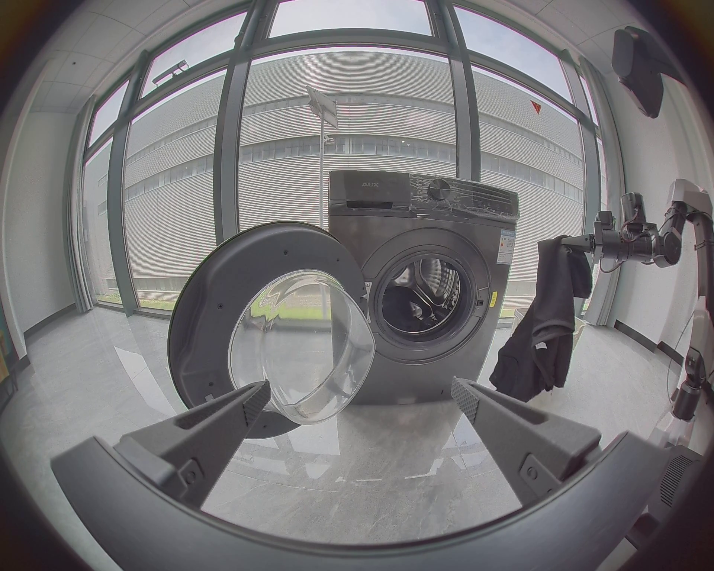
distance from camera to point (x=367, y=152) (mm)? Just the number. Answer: 987
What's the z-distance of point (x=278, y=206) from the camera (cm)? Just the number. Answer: 108.2
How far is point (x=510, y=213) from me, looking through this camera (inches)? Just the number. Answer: 18.6
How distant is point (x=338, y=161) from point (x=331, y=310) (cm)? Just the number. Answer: 99.6
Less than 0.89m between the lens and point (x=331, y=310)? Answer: Yes.
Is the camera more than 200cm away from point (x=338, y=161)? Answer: No.
